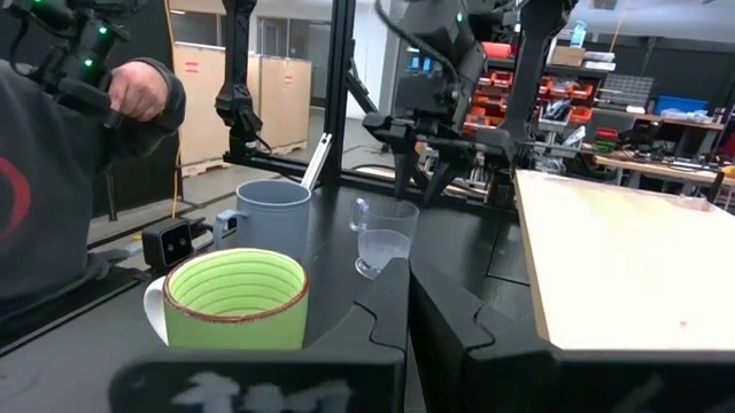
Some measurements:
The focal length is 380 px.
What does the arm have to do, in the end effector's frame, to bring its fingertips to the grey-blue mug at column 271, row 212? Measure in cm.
Left by 12.2 centimeters / down by 10.0 centimeters / forward by 30.1 centimeters

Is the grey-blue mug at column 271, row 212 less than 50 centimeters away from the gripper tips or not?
Yes

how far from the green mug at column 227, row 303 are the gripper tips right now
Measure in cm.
About 20.7 centimeters

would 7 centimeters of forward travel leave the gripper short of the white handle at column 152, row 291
Yes

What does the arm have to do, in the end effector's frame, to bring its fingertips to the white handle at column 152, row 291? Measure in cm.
Left by 16.8 centimeters / down by 9.7 centimeters / forward by 13.5 centimeters

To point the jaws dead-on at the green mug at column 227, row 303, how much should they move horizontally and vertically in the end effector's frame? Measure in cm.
Left by 11.5 centimeters / down by 10.7 centimeters

